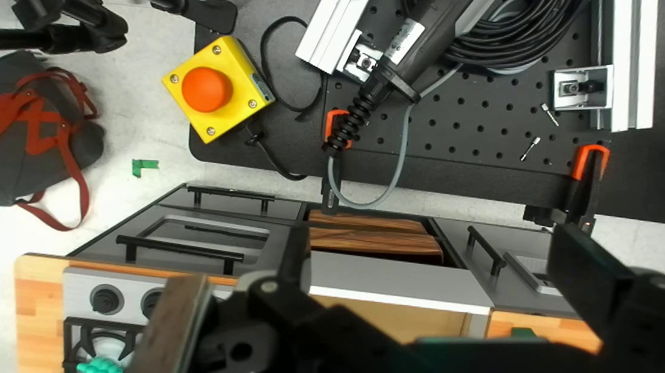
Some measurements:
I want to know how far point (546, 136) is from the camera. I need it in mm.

470 millimeters

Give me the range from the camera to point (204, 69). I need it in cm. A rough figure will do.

39 centimeters

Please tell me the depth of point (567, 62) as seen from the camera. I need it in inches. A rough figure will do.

18 inches

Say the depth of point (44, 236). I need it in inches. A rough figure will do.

51 inches

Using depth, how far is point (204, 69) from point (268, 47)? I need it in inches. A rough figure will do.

4 inches

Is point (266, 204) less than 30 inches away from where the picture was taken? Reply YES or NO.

NO

